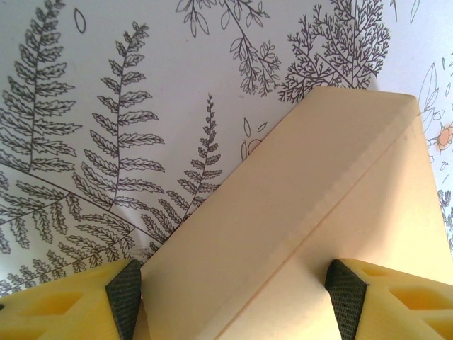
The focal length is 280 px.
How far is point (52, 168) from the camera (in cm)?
7.7
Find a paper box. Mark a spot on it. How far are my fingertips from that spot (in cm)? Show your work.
Where the fingertips would meet: pixel (234, 271), depth ≈ 9.4 cm
Paper box: pixel (337, 184), depth ≈ 7.6 cm
Forward = object depth − fingertip depth = 7.6 − 9.4 = -1.8 cm
Right of the fingertips ≈ 2.8 cm
Down from the fingertips ≈ -3.0 cm
Total distance = √(forward² + right² + down²) = √((-1.8)² + 2.8² + (-3.0)²) = 4.5 cm
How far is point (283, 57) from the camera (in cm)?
9.9
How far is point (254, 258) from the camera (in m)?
0.075
